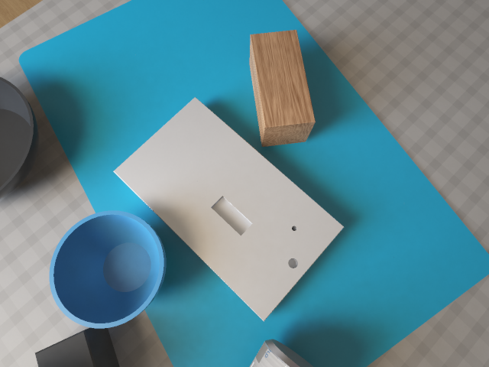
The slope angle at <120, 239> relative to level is 48°.
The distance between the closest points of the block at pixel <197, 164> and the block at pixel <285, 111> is 1.4 centimetres.
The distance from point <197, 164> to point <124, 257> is 11.7 centimetres.
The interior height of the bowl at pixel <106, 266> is 4.7 centimetres.
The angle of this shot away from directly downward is 15°.
